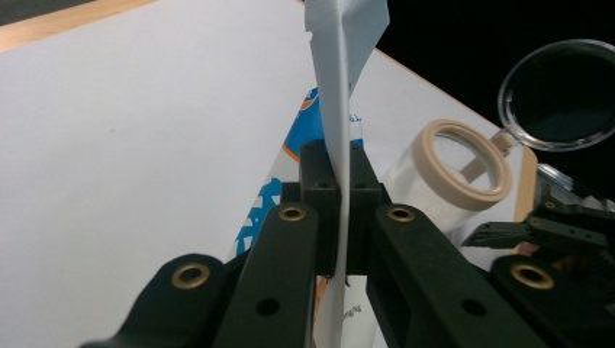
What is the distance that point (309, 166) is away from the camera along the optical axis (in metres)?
0.098

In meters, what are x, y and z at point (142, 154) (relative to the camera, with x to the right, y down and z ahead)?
(-0.141, -0.017, 0.268)

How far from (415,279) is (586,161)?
65.95 inches

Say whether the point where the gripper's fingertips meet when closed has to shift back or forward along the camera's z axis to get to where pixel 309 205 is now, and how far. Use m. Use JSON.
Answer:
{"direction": "back", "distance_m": 0.022}

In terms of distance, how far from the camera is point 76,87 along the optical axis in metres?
0.285

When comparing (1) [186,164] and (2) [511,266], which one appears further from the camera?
(1) [186,164]

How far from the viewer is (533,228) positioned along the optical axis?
22.3 cm

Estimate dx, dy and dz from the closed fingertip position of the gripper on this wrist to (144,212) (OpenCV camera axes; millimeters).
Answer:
(-130, 34, 134)

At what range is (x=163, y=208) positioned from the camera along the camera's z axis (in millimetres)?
247

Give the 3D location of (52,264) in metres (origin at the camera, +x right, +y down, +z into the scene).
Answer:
(-0.167, 0.059, 0.204)

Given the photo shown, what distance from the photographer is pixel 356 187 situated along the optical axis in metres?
0.087

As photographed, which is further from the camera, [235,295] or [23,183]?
[23,183]

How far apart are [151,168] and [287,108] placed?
15.7cm

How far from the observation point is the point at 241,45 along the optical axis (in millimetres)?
388

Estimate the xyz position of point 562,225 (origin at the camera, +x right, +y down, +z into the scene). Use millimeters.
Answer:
(183, 37, 224)

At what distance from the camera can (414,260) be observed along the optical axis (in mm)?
62

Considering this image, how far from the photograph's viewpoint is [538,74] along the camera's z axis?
24.5 cm

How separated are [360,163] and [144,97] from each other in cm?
27.4

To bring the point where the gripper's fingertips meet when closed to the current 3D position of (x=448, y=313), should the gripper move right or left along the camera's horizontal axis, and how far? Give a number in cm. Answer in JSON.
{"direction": "right", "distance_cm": 1.8}

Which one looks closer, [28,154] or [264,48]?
[28,154]

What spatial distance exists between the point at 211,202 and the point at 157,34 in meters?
0.225

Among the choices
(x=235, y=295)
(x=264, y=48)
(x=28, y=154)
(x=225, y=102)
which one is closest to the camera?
(x=235, y=295)

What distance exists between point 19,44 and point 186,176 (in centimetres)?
21.5

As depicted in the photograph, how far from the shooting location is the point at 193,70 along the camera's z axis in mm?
341

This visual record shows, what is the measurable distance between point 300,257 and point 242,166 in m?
0.237

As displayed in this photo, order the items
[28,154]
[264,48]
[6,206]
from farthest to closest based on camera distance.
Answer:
[264,48] → [28,154] → [6,206]

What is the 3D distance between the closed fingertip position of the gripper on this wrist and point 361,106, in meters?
0.303
